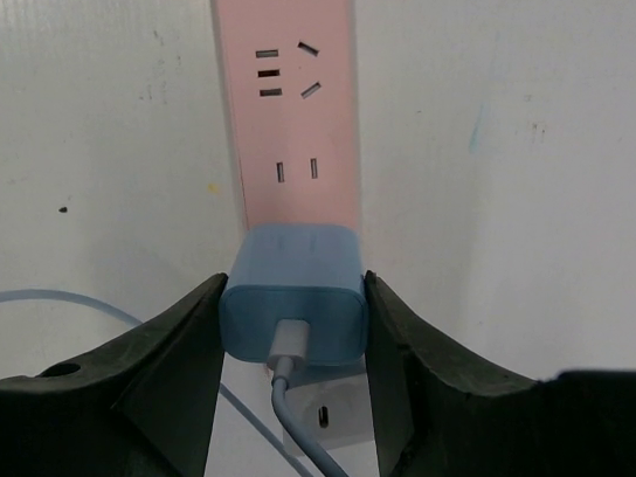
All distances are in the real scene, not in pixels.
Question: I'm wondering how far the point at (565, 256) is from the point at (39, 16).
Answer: 25.9 centimetres.

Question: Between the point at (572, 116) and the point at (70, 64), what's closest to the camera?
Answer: The point at (70, 64).

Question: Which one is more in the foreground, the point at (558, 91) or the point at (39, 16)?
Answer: The point at (39, 16).

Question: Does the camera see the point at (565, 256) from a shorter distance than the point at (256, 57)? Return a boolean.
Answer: False

